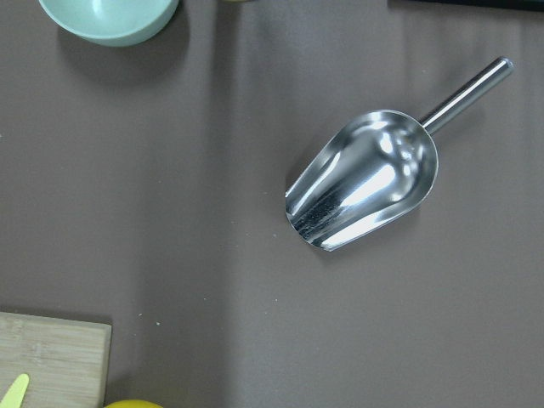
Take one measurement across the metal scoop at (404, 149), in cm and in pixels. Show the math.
Actual span ≈ 8.5 cm
Edges: (384, 110), (427, 193)
Span in the image = √((427 - 384)² + (193 - 110)²) = 93 px
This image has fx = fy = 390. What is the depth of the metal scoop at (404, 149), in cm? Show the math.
Distance from the camera = focal length × actual span / span in the image = 390 × 8.5 / 93 = 35.6 cm
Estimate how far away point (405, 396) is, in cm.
38.0
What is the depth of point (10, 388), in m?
0.365
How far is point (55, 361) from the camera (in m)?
0.368
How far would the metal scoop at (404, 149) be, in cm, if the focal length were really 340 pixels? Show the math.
Distance from the camera = focal length × actual span / span in the image = 340 × 8.5 / 93 = 31.1 cm
